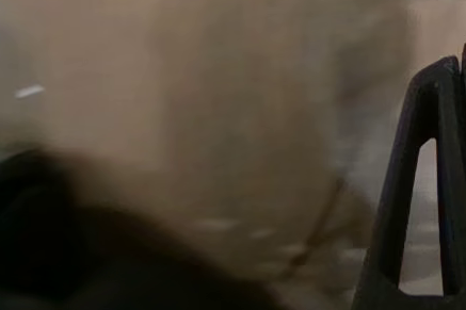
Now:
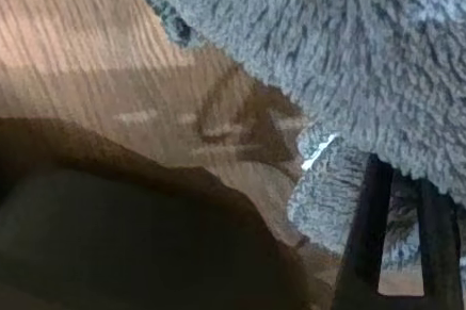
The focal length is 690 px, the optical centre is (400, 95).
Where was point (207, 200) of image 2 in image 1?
out of view
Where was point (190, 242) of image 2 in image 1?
out of view
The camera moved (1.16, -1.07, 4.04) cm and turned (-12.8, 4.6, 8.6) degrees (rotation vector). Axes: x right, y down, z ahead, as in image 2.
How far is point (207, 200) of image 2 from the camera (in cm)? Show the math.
Match in image 1: out of view, so can't triangulate
Depth by eye: about 56.7 cm
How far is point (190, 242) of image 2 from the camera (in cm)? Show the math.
Match in image 1: out of view, so can't triangulate
Depth by eye: about 50.1 cm
